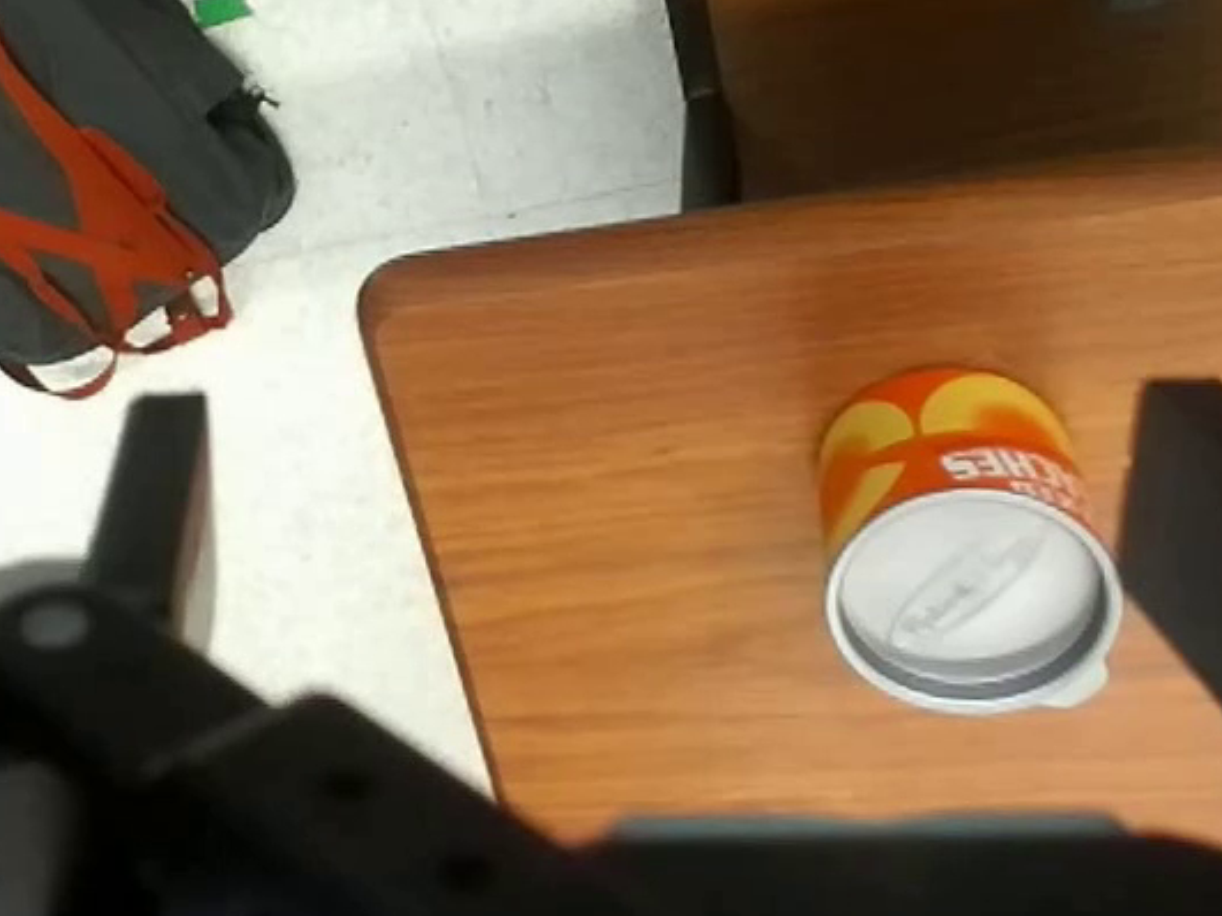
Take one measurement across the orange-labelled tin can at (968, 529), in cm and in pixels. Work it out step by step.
True size ≈ 8.6 cm
Endpoints: (961, 370), (977, 713)
Size in the image = √((977 − 961)² + (713 − 370)²) = 343 px
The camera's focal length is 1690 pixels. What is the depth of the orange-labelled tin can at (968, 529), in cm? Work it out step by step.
Distance = focal length × true size / size in the image = 1690 × 8.6 / 343 = 42.4 cm
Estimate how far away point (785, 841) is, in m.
0.10
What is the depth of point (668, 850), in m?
0.09
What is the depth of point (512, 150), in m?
1.38
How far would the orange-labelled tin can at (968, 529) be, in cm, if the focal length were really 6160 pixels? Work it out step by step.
Distance = focal length × true size / size in the image = 6160 × 8.6 / 343 = 154.4 cm
